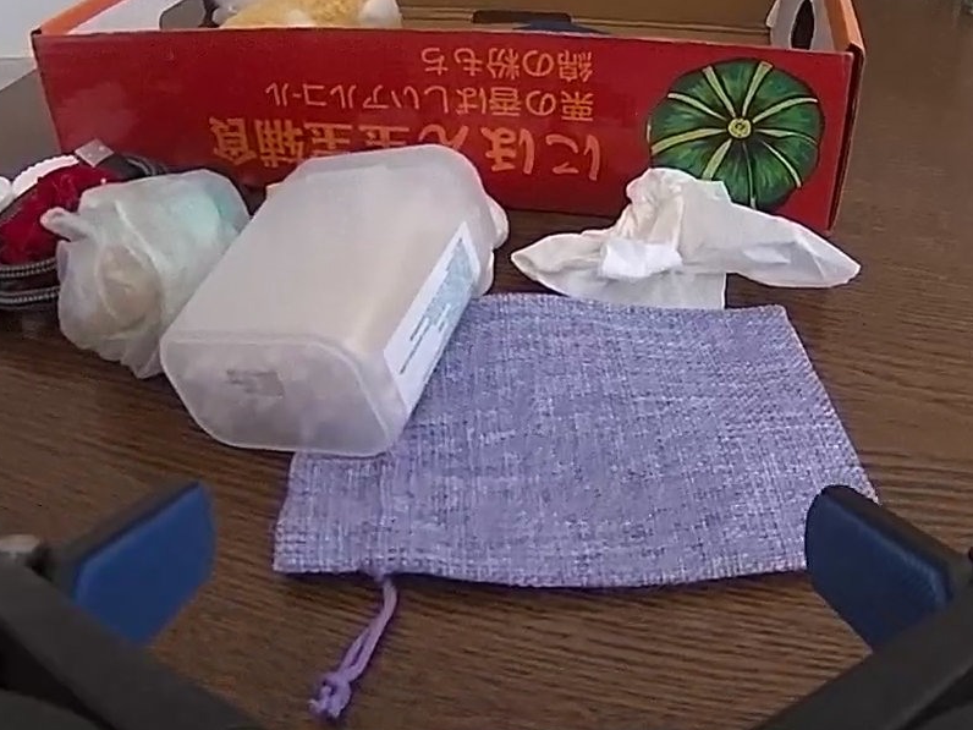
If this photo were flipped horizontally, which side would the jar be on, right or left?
right
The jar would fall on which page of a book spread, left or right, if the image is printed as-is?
left
